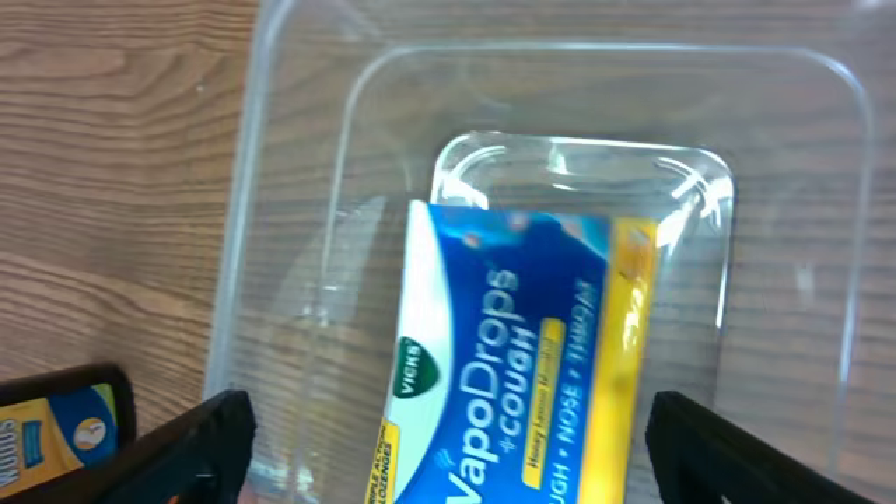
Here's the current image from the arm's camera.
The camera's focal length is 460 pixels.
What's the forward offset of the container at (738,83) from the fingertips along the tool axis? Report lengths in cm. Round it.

roughly 10 cm

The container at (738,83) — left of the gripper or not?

no

